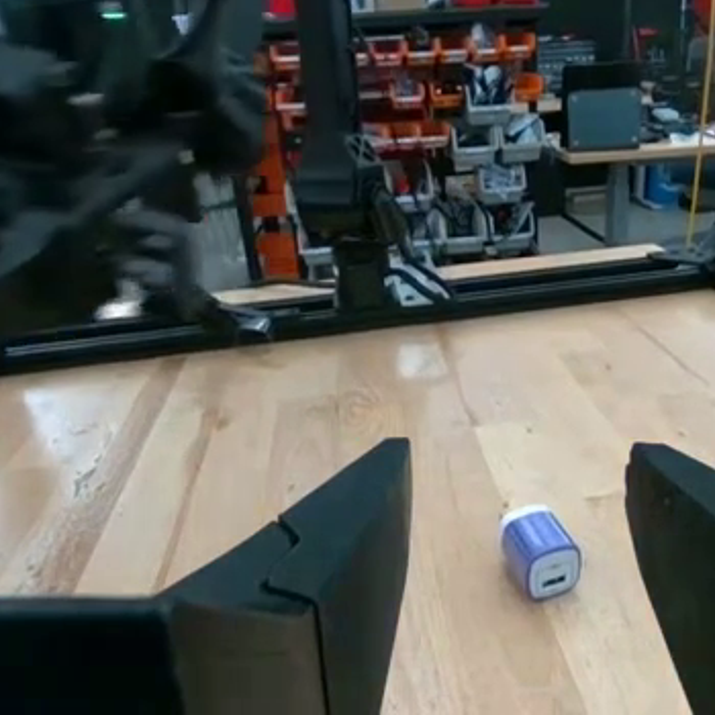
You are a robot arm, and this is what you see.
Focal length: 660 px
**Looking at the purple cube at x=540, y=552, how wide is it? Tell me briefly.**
About 0.046 meters across.

